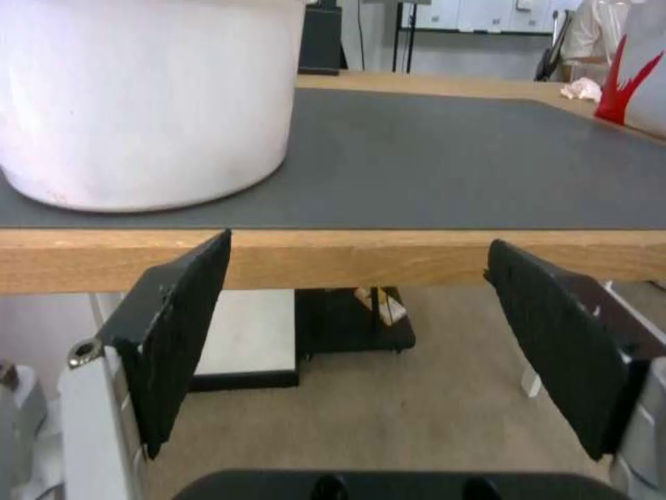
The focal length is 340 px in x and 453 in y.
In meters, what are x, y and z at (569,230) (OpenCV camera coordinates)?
(0.165, -0.011, 0.229)

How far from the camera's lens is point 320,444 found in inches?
39.25

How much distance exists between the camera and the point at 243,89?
195 mm

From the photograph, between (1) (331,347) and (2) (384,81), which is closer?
(2) (384,81)

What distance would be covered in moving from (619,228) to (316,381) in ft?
3.368

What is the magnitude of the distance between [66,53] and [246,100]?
8.5cm

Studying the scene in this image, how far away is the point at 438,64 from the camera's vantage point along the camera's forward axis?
2.934m

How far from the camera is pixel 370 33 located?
2.780 metres

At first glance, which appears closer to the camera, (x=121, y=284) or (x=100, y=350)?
(x=100, y=350)

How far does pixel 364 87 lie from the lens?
573mm

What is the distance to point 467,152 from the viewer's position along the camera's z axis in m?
0.336

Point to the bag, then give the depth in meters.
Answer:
[645,76], 0.421 meters

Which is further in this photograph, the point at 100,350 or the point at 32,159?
the point at 32,159

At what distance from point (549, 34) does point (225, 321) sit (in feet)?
10.384

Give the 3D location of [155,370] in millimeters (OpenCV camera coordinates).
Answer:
(-42, 21, 81)

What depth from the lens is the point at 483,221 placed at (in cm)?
22.7

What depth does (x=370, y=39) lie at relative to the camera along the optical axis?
2.800m

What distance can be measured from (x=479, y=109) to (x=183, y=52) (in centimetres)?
45.2

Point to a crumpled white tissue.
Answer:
(582, 89)

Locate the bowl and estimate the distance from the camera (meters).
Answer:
(139,104), 0.172 meters
